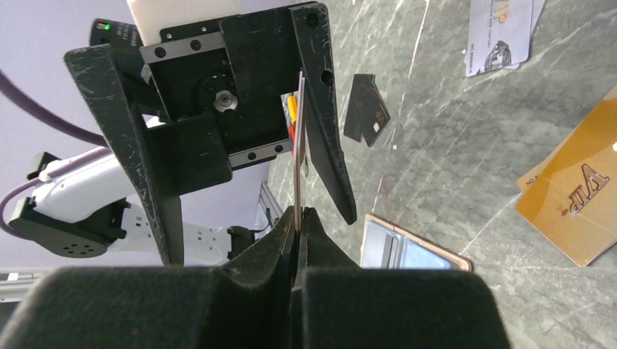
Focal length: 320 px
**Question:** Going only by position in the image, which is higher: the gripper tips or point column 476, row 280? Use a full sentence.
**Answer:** In the image, the gripper tips appear higher than point column 476, row 280.

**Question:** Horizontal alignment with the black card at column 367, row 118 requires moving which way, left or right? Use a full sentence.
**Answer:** To reach the black card at column 367, row 118, the hand has to go right.

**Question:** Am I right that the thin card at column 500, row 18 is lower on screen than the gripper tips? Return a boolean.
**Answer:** False.

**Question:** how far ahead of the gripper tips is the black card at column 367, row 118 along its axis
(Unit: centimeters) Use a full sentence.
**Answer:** The gripper's remaining advance to be level with the black card at column 367, row 118 is 24.4 centimeters.

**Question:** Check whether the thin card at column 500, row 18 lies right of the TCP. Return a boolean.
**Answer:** true

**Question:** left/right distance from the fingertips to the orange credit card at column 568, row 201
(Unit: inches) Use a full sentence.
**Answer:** Seen from the wrist camera, the orange credit card at column 568, row 201 is offset from the fingertips by 6.4 inches to the right.

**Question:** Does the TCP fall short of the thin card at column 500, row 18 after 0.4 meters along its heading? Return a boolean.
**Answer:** false

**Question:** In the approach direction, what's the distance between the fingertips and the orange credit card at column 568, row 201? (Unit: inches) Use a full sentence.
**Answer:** The gripper's remaining advance to be level with the orange credit card at column 568, row 201 is 1.2 inches.

